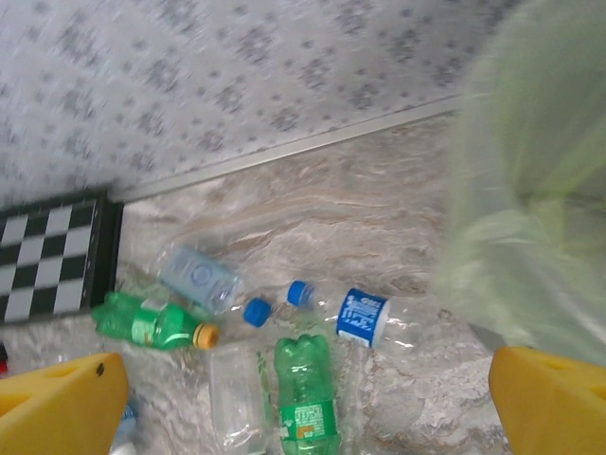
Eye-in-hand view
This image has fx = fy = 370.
the orange cap L-R distance from jaws	Left by 114 millimetres
EE-frame vertical error the green bottle at pixel (306, 400)	Down by 237 millimetres
